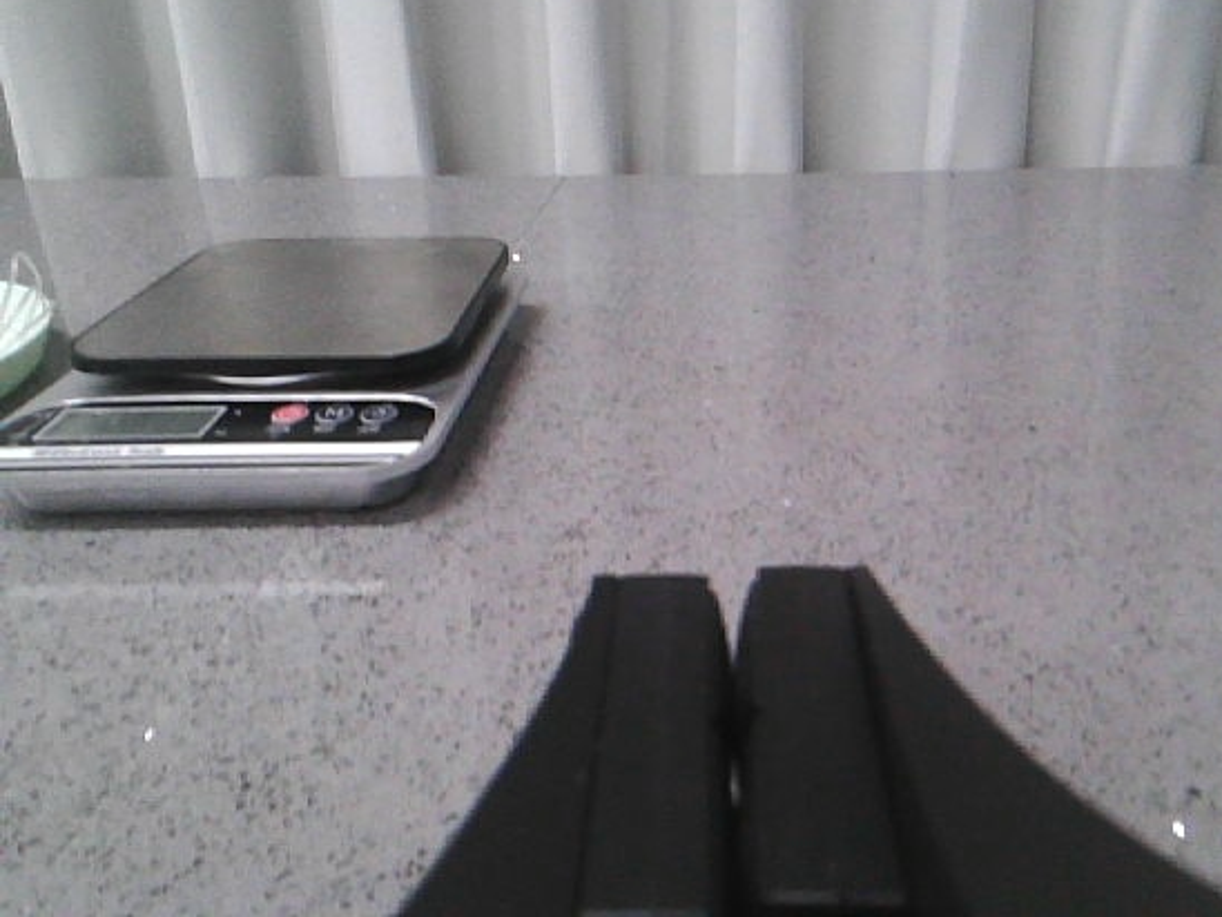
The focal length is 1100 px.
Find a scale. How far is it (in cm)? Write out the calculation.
Position in the image: (284, 371)
Edges: (65, 374), (480, 374)
Size in the image = 480 - 65 = 415 px
Actual size ≈ 14.9 cm
Distance = focal length * actual size / size in the image = 1100 * 14.9 / 415 = 39.5 cm
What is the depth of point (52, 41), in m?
0.781
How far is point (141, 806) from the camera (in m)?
0.235
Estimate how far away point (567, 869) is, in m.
0.070
